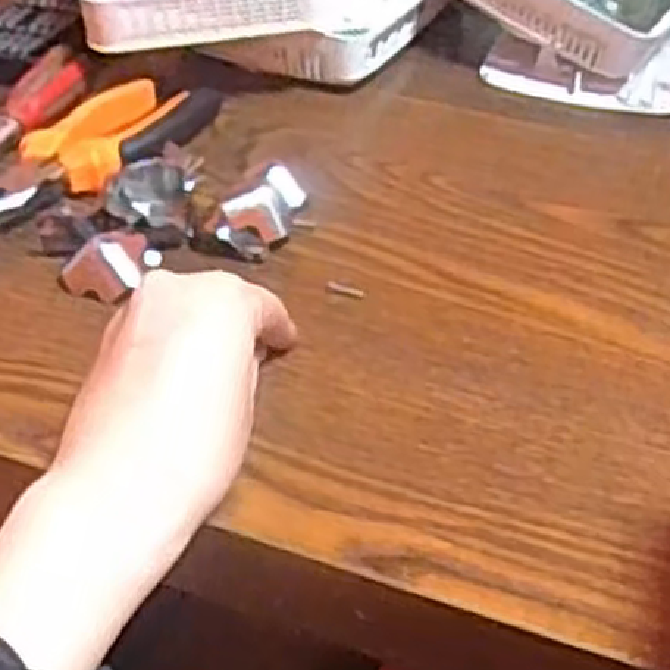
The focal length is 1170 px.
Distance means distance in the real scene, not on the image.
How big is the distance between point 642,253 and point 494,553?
0.635 ft

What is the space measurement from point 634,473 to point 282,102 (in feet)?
0.980

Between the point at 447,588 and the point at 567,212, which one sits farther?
the point at 567,212

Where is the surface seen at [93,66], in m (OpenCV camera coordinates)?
(-0.118, -0.131, 0.598)

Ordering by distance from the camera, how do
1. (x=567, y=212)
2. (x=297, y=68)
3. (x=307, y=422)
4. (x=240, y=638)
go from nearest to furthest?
(x=307, y=422) → (x=567, y=212) → (x=297, y=68) → (x=240, y=638)

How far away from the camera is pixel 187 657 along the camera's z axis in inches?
41.58

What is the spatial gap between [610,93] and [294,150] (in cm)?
17.0

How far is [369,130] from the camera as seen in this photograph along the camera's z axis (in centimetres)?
59.3

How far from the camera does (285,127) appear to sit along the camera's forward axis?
1.935ft

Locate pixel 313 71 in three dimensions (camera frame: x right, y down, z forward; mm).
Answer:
(-10, -133, 611)

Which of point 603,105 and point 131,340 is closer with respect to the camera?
point 131,340

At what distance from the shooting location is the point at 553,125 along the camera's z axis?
0.606 meters

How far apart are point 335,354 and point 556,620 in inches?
5.67

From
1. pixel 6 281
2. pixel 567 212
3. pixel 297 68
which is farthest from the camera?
pixel 297 68

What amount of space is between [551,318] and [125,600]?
0.701 feet

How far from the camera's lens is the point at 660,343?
0.456 metres

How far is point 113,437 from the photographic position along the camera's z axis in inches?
14.11

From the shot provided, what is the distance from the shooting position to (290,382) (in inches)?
17.05

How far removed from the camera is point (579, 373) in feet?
1.440

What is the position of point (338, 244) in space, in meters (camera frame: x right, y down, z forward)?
(0.002, -0.038, 0.506)

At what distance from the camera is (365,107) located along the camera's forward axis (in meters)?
0.613

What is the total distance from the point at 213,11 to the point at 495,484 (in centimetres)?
28.9

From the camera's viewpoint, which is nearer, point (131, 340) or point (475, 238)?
point (131, 340)
